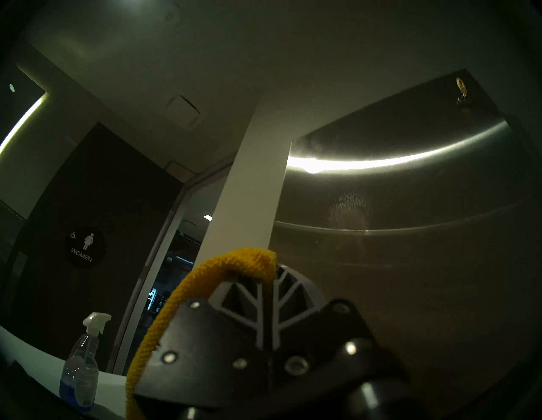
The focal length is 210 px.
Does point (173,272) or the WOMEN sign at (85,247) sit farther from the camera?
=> point (173,272)
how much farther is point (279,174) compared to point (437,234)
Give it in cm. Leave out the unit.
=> 28.2
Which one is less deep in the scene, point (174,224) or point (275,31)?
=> point (275,31)
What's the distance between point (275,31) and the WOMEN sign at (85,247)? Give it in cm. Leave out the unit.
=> 184.3
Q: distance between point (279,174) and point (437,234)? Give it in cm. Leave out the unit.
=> 31.7
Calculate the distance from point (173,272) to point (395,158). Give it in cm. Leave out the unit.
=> 473.9
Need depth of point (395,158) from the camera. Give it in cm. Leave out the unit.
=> 21.2
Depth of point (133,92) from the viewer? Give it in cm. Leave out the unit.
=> 151.5
